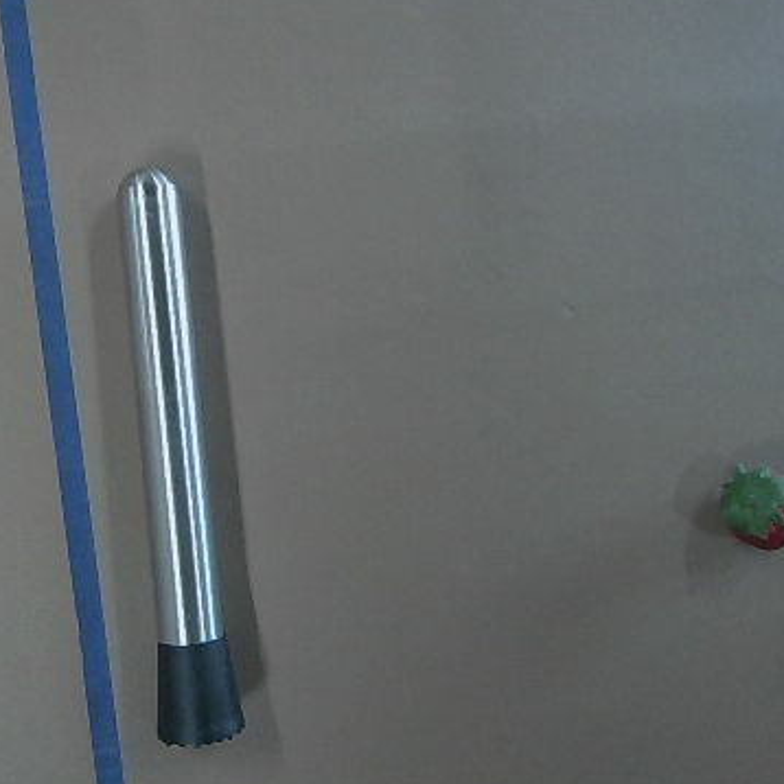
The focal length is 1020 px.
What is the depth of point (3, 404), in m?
0.379
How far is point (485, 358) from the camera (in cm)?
40.9
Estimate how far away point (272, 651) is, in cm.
39.2
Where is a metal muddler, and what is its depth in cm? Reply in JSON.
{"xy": [198, 693], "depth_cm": 36.8}
